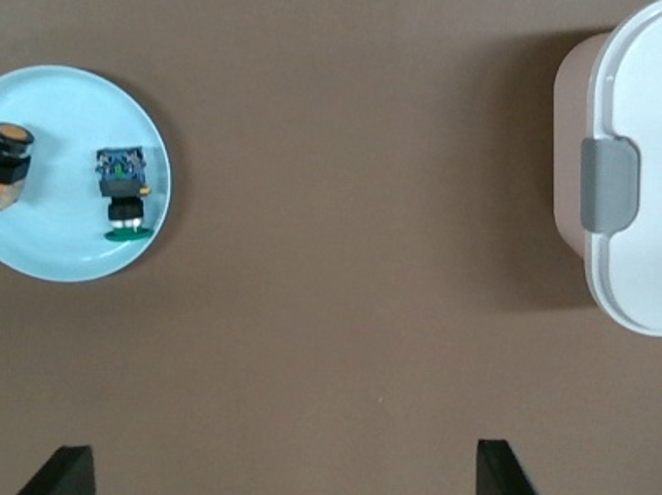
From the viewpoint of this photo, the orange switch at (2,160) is 51.2 cm away.
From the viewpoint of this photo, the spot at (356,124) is 55.6 cm away.
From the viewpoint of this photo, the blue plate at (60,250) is 57.1 cm away.
